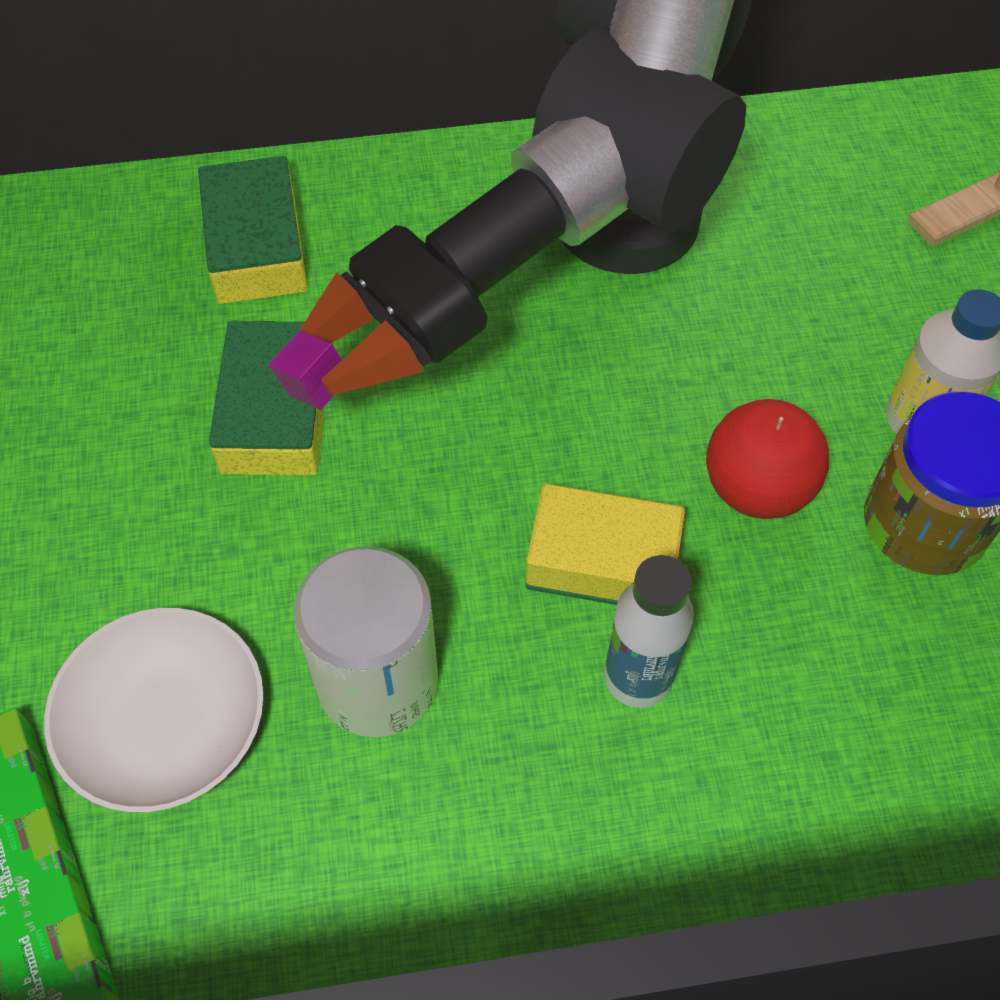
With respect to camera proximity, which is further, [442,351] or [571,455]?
[571,455]

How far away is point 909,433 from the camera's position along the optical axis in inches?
29.53

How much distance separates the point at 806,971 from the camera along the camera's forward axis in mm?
466

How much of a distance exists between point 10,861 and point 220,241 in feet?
1.458

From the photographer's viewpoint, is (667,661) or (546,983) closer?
(546,983)

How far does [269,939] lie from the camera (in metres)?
0.693

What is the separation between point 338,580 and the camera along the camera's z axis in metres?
0.684

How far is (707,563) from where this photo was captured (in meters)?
0.815

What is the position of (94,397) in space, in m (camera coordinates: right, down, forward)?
(-0.284, -0.072, 0.880)

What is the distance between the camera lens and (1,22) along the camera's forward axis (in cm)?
125.8

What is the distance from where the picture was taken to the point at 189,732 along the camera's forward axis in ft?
2.461

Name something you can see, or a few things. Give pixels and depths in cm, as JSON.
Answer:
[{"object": "sponge", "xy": [596, 541], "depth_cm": 78.0}]

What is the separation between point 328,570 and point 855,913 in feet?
1.102

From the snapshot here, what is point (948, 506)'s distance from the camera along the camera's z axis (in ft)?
2.436

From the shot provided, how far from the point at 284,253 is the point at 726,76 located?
30.53 inches

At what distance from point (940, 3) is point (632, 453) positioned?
2.873ft

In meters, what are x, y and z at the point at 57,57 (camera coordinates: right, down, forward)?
(-0.458, -0.458, 1.303)

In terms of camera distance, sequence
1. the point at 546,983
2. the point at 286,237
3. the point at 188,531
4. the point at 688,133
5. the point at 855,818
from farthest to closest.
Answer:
the point at 286,237 > the point at 188,531 > the point at 855,818 > the point at 688,133 > the point at 546,983
